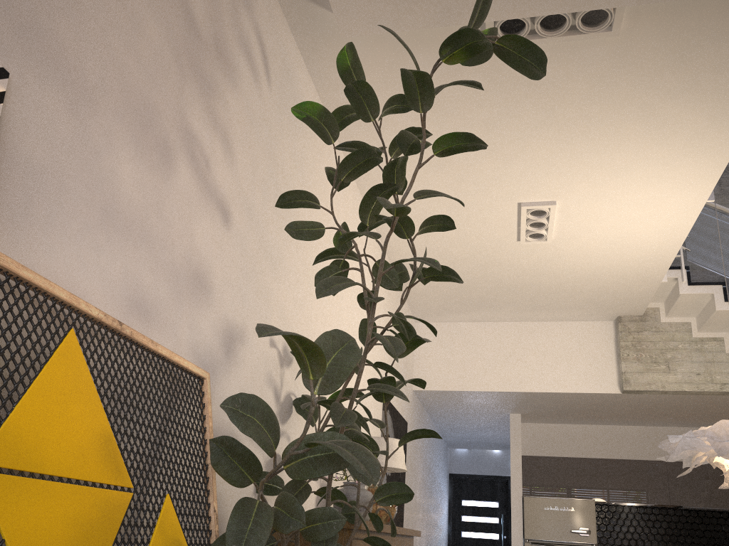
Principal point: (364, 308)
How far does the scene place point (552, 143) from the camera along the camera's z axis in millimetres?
4040

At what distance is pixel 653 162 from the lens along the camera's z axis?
4156 mm

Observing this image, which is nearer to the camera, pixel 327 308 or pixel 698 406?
pixel 327 308

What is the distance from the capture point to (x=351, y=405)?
6.58ft

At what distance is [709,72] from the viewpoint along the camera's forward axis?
3361 millimetres

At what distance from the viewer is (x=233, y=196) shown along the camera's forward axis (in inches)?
101

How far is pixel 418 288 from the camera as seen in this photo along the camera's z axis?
651cm

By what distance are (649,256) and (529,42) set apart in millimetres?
3903

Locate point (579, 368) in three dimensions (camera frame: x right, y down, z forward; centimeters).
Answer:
(236, 67, 692)

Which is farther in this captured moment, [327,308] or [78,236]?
[327,308]

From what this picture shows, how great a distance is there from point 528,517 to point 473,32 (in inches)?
267

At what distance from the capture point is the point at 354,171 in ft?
8.11

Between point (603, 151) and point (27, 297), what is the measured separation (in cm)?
364

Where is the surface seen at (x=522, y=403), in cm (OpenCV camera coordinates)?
(188, 114, 751)

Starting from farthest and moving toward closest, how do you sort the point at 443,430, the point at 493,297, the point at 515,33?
the point at 443,430
the point at 493,297
the point at 515,33

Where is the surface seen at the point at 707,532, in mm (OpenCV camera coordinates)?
(4212, 2765, 7730)

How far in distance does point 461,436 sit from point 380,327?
26.4 feet

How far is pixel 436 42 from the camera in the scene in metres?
3.28

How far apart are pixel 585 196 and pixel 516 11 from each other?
201 cm

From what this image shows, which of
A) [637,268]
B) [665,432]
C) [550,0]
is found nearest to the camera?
[550,0]

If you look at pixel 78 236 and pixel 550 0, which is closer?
pixel 78 236

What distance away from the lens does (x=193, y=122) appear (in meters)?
2.25

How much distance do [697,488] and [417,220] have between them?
5.24m
